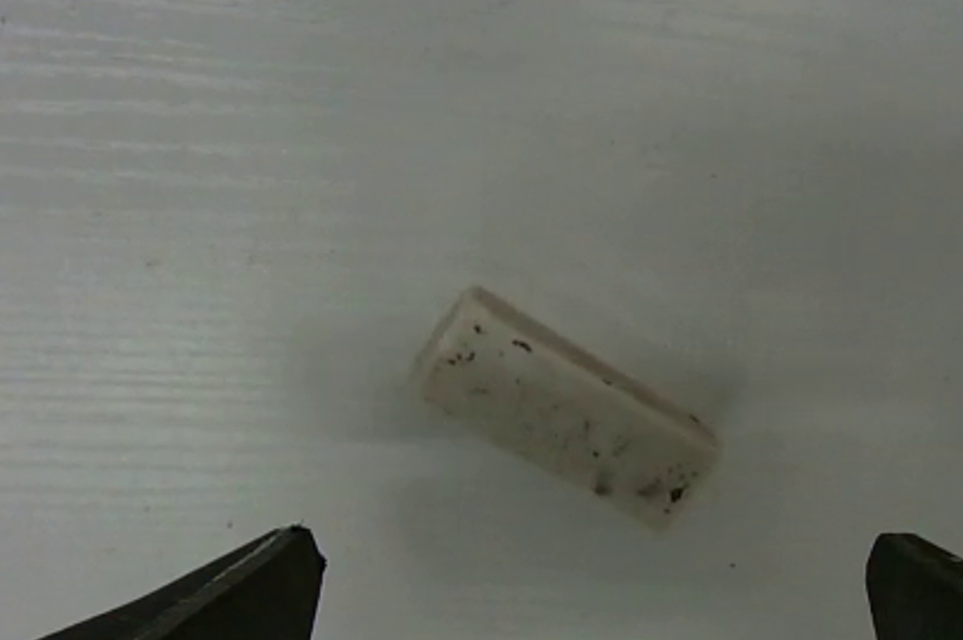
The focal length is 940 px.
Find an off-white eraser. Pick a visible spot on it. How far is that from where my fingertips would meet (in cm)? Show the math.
Where the fingertips would meet: pixel (587, 551), depth ≈ 14.9 cm
Off-white eraser: pixel (496, 370), depth ≈ 15.6 cm
Ahead = object depth − fingertip depth = 15.6 − 14.9 = 0.7 cm
Right of the fingertips ≈ -1.5 cm
Down from the fingertips ≈ -2.9 cm
Total distance = √(ahead² + right² + down²) = √(0.7² + (-1.5)² + (-2.9)²) = 3.3 cm
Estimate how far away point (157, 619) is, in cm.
10.3
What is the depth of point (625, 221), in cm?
15.4
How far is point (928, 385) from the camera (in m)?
0.174
